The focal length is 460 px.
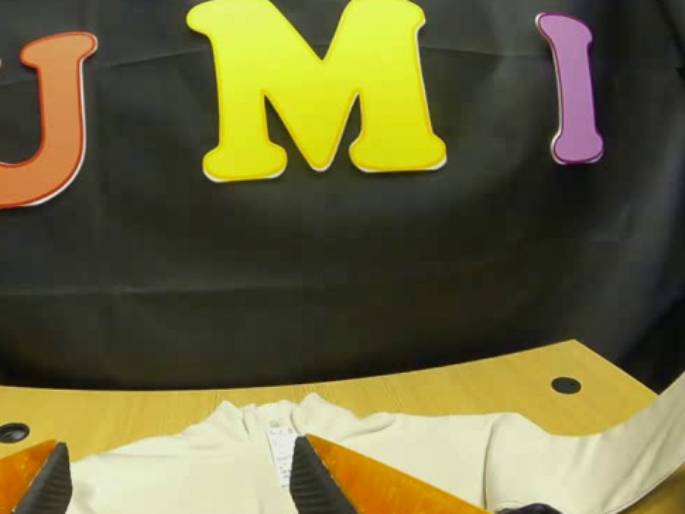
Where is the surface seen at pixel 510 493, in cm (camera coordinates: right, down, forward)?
(21.0, 27.7, 40.9)

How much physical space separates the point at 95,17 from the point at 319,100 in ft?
1.19

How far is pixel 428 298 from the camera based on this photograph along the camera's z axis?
2.281 feet

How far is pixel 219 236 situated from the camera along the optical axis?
0.59 m

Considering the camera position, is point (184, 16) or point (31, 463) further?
point (184, 16)

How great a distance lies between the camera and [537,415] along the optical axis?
1.861 ft

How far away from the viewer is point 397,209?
64.4 centimetres

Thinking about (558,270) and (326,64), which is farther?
(558,270)

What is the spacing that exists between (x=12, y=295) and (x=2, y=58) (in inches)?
17.11

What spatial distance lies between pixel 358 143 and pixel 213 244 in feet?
0.83

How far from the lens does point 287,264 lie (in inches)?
24.58

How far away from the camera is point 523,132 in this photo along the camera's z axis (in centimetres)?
64.6

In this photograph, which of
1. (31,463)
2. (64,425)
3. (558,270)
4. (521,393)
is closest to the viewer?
(31,463)

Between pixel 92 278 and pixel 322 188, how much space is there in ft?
1.17

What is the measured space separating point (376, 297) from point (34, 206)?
20.70 inches

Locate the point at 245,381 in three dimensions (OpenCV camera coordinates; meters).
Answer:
(-0.142, 0.221, 0.665)

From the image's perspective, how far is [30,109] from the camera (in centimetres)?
51.1

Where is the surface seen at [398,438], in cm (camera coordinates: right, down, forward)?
(8.5, 24.8, 52.1)

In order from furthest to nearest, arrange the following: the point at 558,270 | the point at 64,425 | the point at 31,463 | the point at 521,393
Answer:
1. the point at 558,270
2. the point at 521,393
3. the point at 64,425
4. the point at 31,463

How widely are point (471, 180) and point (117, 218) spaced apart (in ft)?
1.69

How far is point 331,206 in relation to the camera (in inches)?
24.30

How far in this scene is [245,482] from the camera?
16.12 inches
